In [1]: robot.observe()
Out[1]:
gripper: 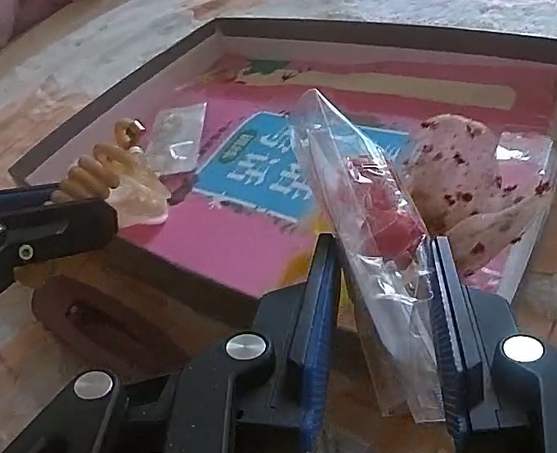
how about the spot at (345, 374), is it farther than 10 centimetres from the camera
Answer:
Yes.
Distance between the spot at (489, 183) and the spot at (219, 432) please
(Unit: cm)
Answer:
16.0 centimetres or so.
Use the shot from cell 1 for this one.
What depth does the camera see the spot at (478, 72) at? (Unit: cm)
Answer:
It's about 29.7 centimetres away.
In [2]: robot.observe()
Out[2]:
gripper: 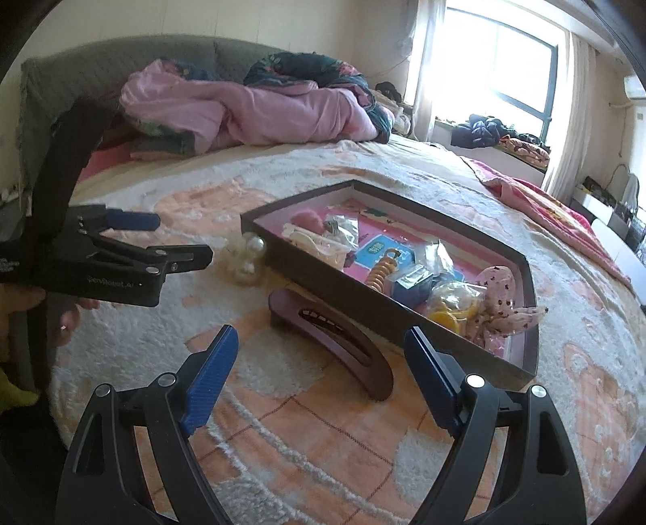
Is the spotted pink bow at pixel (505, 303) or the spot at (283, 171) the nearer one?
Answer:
The closer one is the spotted pink bow at pixel (505, 303).
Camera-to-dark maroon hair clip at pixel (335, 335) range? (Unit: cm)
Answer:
16.4 centimetres or so.
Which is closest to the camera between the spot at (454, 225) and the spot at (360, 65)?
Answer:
That's the spot at (454, 225).
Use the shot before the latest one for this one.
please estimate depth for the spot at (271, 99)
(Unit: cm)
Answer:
Roughly 35.2 centimetres.
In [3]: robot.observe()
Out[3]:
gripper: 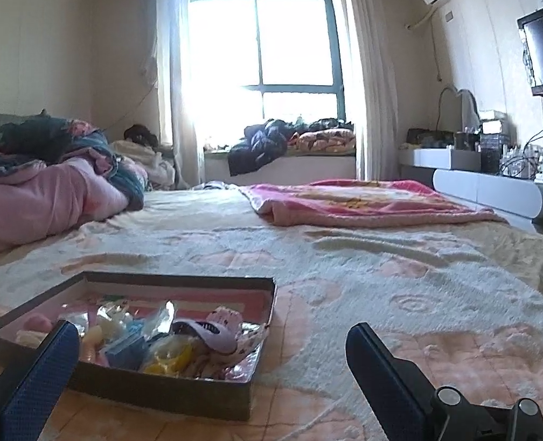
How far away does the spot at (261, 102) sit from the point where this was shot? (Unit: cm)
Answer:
About 337.2 centimetres from the camera.
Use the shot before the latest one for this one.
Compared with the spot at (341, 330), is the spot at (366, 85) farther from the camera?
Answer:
Yes.
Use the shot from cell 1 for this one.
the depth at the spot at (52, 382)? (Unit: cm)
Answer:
It's about 21.4 centimetres away.
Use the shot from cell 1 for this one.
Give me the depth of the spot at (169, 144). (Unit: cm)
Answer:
Estimated at 31.4 centimetres.
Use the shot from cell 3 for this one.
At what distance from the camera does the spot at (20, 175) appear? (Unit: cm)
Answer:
The camera is 73.5 centimetres from the spot at (20, 175).
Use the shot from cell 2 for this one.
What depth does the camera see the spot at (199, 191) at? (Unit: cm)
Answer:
Roughly 38.3 centimetres from the viewpoint.
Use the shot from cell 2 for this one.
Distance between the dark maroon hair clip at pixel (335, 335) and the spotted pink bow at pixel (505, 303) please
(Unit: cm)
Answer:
Roughly 16.0 centimetres in a straight line.
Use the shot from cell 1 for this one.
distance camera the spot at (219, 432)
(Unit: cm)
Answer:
Roughly 6.5 centimetres from the viewpoint.
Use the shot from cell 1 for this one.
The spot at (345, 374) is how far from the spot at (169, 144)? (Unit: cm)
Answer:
They're about 19.1 centimetres apart.
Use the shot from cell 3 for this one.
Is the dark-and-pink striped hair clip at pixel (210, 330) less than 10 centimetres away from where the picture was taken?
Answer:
No.
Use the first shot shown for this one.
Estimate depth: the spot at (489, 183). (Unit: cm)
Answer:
The depth is 18.8 centimetres.
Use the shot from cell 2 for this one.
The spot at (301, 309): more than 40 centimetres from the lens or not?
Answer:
No.
